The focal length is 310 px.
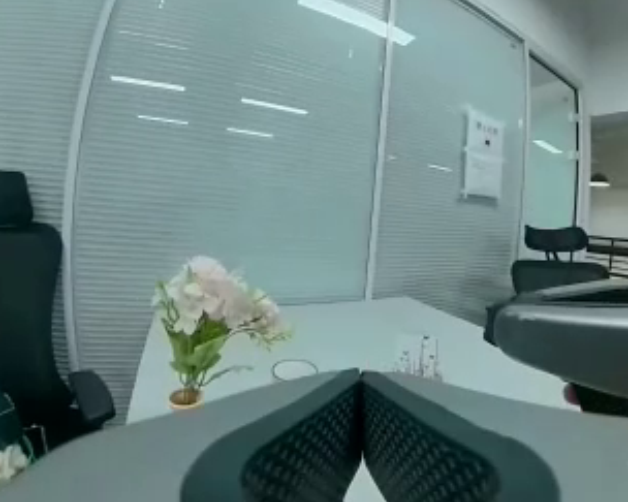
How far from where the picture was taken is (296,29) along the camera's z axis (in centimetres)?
103.6

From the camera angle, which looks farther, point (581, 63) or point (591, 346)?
point (581, 63)

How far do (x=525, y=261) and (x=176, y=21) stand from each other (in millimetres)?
1750

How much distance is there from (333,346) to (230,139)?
0.749 meters

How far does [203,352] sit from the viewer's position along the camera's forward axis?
1.185 feet

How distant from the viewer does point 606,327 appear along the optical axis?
83mm

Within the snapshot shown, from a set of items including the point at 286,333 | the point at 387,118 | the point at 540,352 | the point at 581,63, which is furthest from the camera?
the point at 581,63

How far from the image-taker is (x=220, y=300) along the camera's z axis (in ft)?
1.175

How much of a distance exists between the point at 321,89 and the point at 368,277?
0.789 meters

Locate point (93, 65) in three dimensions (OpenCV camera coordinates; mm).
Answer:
(-741, -569, 830)

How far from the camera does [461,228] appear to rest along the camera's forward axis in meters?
1.477

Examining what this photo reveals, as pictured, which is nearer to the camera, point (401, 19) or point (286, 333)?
point (286, 333)

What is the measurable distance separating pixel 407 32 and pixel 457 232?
3.372ft

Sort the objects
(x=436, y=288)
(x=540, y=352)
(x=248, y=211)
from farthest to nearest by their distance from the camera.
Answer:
(x=436, y=288) → (x=248, y=211) → (x=540, y=352)

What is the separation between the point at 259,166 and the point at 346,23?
716 millimetres

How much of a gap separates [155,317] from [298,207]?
60.6cm

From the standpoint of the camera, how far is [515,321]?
11.1cm

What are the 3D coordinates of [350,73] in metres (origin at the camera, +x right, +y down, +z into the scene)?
(0.129, -0.722, 1.137)

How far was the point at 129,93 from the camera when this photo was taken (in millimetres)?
897

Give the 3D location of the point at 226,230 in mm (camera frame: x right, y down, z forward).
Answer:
(-304, -68, 1081)

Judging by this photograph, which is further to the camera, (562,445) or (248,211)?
(248,211)

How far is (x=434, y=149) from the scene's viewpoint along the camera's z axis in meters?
1.343

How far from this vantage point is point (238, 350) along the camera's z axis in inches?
31.38
